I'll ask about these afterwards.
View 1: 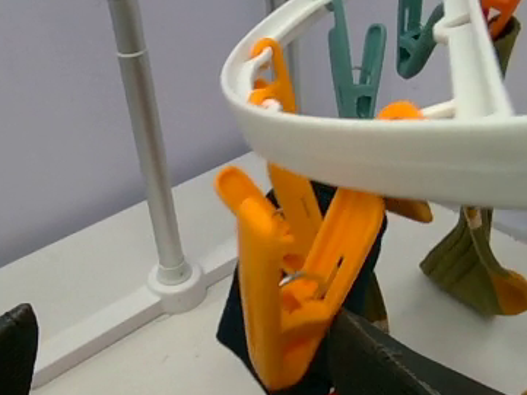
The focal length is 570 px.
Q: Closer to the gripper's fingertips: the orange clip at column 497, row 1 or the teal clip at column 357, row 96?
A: teal clip
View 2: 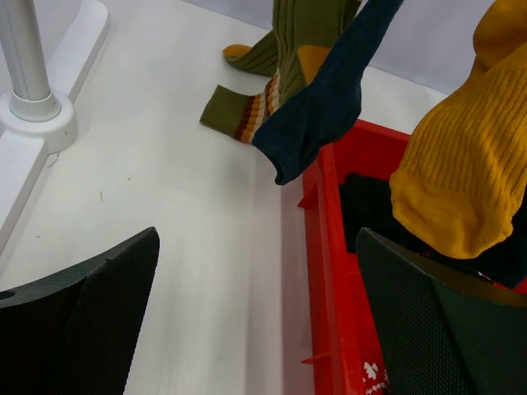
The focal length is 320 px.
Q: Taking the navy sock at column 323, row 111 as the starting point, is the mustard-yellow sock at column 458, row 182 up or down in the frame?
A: down
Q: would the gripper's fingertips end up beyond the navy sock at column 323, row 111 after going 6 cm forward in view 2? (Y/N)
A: N.
